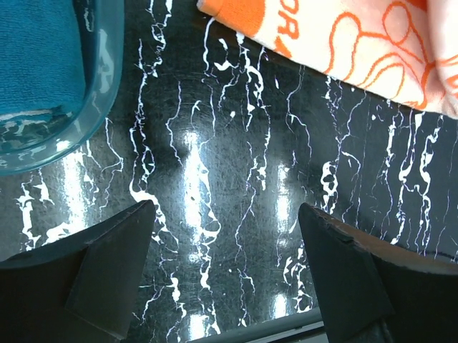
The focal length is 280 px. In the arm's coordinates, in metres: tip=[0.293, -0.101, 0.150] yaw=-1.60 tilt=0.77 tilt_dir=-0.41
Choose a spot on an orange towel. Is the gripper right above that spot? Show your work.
Orange towel: at (390, 48)
Where the gripper would land: (179, 171)
Error right in the image ~ 0.240 m
Error up in the image ~ 0.139 m
Image right, in the arm's axes = (cos(yaw), sin(yaw)) = (cos(-1.60), sin(-1.60)) = (-0.029, -1.000)
Image up, in the arm's axes = (-sin(yaw), cos(yaw)) = (1.000, -0.029)
Move = error right * image right + error up * image up = 0.240 * (-0.029, -1.000) + 0.139 * (1.000, -0.029) = (0.132, -0.244) m
Target = tip + move = (0.293, -0.101) + (0.132, -0.244) = (0.425, -0.345) m
Length of the move = sqrt(0.132**2 + (-0.244)**2) = 0.277 m
Lined up (within 0.02 m)? 0.277 >= 0.02, so no
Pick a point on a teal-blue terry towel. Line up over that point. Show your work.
Teal-blue terry towel: at (41, 71)
Where the gripper would land: (179, 171)
Error right in the image ~ -0.094 m
Error up in the image ~ 0.075 m
Image right, in the arm's axes = (cos(yaw), sin(yaw)) = (cos(-1.60), sin(-1.60)) = (-0.029, -1.000)
Image up, in the arm's axes = (-sin(yaw), cos(yaw)) = (1.000, -0.029)
Move = error right * image right + error up * image up = -0.094 * (-0.029, -1.000) + 0.075 * (1.000, -0.029) = (0.078, 0.092) m
Target = tip + move = (0.293, -0.101) + (0.078, 0.092) = (0.371, -0.009) m
Length of the move = sqrt(0.078**2 + 0.092**2) = 0.121 m
Lined up already (within 0.02 m)? 0.121 >= 0.02, so no
